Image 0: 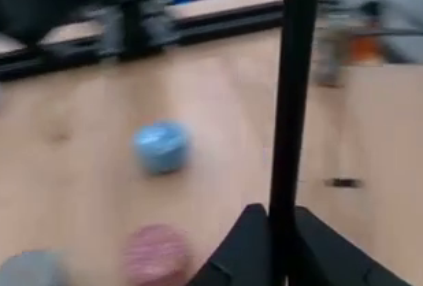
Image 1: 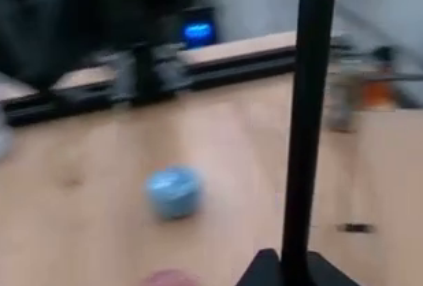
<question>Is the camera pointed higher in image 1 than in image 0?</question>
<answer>yes</answer>
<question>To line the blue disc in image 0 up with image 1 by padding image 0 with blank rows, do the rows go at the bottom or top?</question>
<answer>top</answer>
